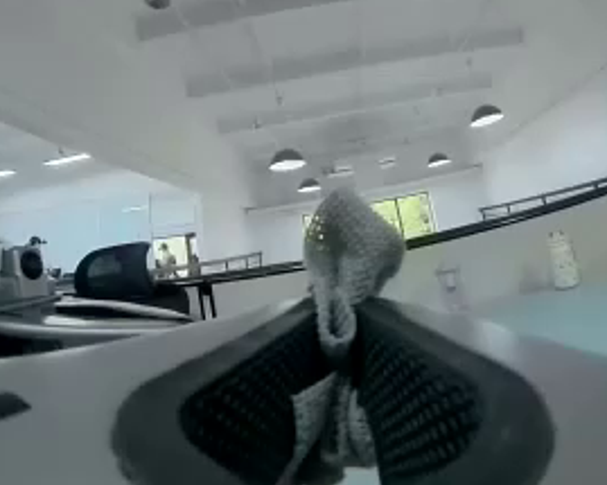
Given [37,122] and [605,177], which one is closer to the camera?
[37,122]

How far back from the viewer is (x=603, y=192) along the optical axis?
1.021m

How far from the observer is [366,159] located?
619.5 cm

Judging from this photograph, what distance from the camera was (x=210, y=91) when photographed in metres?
4.478

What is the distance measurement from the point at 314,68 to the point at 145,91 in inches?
91.26

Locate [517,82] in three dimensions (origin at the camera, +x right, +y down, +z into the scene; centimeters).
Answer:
(373.9, -256.3, 471.4)

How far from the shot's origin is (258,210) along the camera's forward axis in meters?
6.633

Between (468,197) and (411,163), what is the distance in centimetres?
123.3

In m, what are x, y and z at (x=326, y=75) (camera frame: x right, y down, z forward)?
(0.296, -2.392, 4.517)

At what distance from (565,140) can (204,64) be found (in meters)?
5.457

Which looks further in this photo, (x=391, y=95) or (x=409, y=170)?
(x=409, y=170)

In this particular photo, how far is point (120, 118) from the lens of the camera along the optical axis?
337.4 centimetres

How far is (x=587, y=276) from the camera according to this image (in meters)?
1.025

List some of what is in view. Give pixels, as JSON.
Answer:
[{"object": "small grey knitted cloth", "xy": [348, 249]}]

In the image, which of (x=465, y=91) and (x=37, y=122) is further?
(x=465, y=91)

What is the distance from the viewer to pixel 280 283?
3.808 ft

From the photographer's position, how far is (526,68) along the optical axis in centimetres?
437.3

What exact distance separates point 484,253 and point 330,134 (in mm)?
5512
